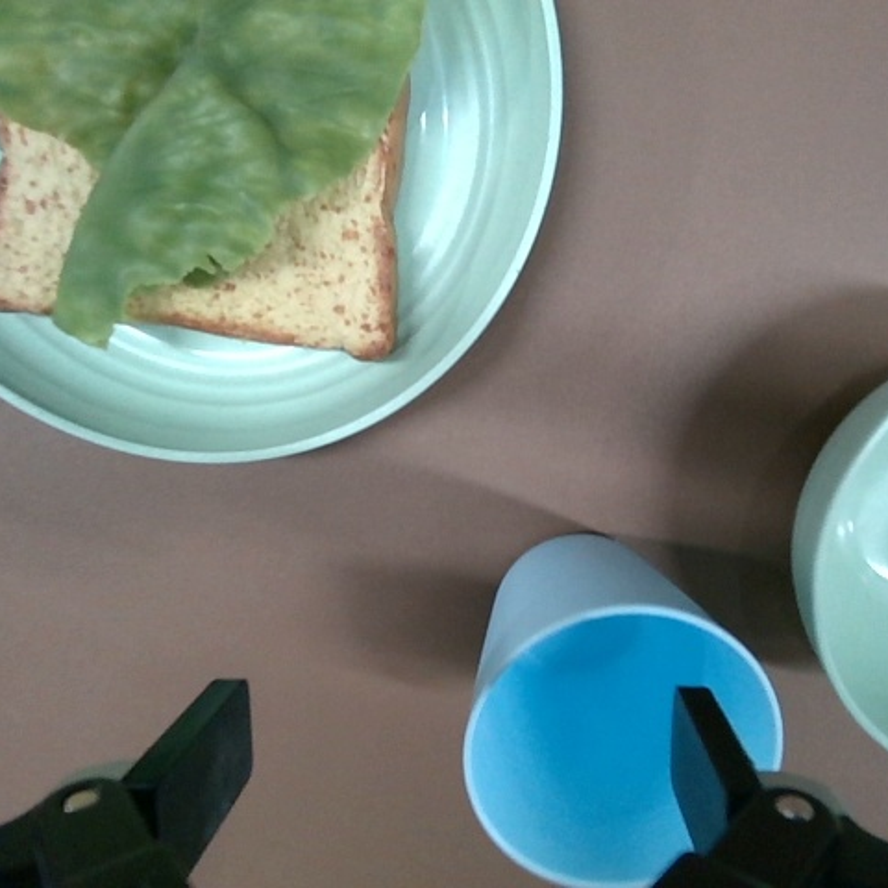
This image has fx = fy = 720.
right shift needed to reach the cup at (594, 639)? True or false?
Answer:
True.
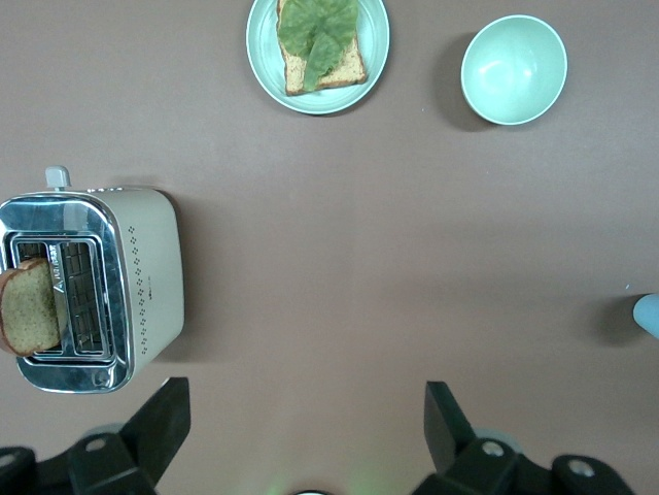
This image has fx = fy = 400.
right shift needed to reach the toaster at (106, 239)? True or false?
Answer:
False.
